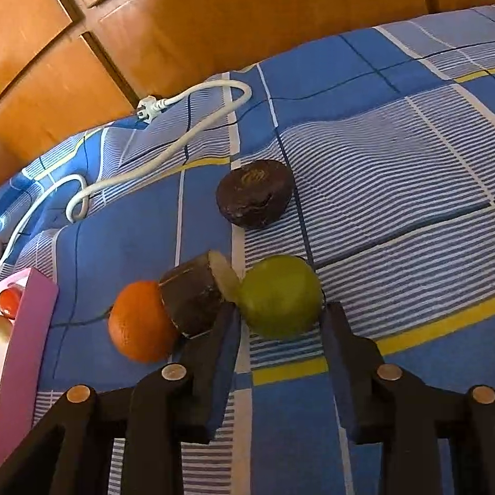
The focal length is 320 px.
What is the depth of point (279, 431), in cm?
10.1
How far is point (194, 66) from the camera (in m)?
0.331
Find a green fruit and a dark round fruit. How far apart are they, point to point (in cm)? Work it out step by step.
Green fruit: pixel (280, 293), depth ≈ 10.9 cm
Dark round fruit: pixel (254, 193), depth ≈ 16.6 cm
Offset across the image ≈ 4.2 cm
Depth offset = 16.6 − 10.9 = 5.7 cm
Total distance = √(offset across the image² + depth offset²) = √(4.2² + 5.7²) = 7.1 cm
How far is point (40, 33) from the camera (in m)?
0.256
